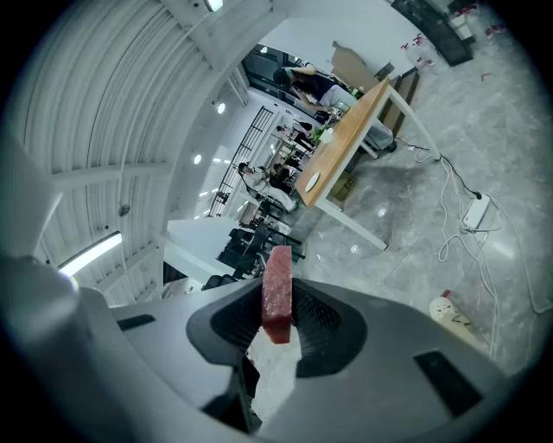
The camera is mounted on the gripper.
(1) How far does the spot at (278, 234) lie from the point of view of this shot? Answer in a sentence.
Solution: It's 2.4 m away.
(2) How far from the camera would you say the spot at (382, 288) is? Tell me briefly.
Solution: 0.8 m or so.
(3) How far is it from the spot at (278, 234) over to the spot at (375, 185)? Tell me briefly.
Solution: Looks like 1.7 m.
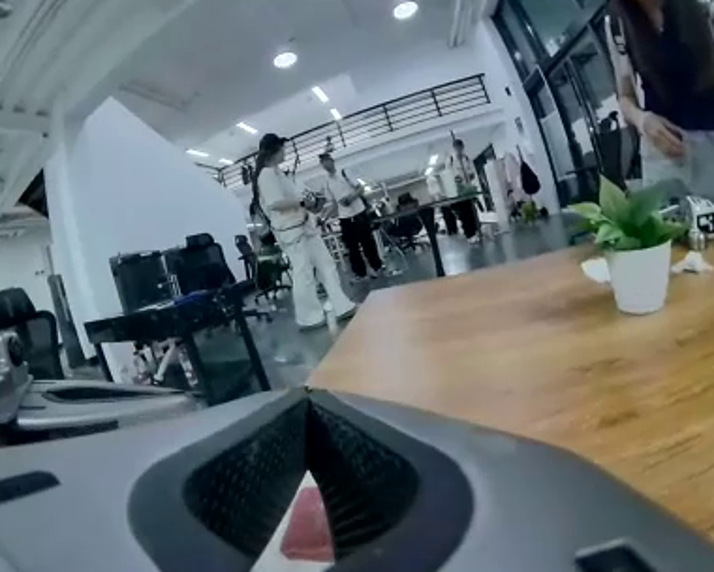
(4) How far does the spot at (87, 190) lie from the point of view of this shot? Answer in a sentence.
Solution: It's 1.8 m away.
(5) How far from the camera would you say the spot at (538, 394) is? Tell me briefly.
Solution: 0.3 m or so.
(6) How far is it from the spot at (111, 209) over to the spot at (538, 394)? Tell me briefly.
Solution: Looks like 3.3 m.
